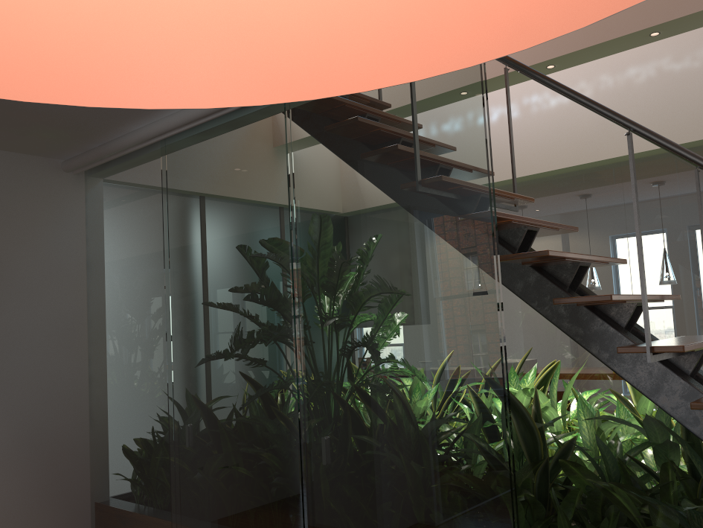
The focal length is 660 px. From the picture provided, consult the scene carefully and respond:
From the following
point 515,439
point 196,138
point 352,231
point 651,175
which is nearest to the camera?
point 352,231

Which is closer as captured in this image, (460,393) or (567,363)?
(460,393)

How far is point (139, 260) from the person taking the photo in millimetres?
3513

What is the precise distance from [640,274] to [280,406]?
4.85 ft

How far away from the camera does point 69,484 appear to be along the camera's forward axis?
3.69 metres

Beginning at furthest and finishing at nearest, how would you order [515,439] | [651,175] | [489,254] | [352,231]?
[651,175]
[515,439]
[352,231]
[489,254]

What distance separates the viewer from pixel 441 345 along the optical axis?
2.19m

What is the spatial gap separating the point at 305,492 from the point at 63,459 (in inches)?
70.7

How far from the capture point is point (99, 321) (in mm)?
3771

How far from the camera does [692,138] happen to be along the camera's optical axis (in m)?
3.84

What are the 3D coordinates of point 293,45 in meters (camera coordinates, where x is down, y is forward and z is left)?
(-0.09, 0.28, 0.02)

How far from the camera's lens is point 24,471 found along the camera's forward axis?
352 cm

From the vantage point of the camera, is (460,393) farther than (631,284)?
No

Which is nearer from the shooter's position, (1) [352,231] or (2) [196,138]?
(1) [352,231]

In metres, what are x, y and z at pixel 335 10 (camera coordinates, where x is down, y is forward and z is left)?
(-0.11, 0.28, 0.01)

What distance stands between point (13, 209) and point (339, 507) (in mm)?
2449

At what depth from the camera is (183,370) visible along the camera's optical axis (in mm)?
3154

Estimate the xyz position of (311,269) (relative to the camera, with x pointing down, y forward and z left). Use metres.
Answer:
(0.02, 2.61, 0.16)

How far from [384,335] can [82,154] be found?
2.25 metres

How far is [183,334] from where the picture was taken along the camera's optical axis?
317 cm

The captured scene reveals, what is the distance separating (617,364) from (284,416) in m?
1.29

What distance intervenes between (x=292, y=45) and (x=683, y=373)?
2284mm

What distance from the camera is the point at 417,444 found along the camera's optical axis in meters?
2.24
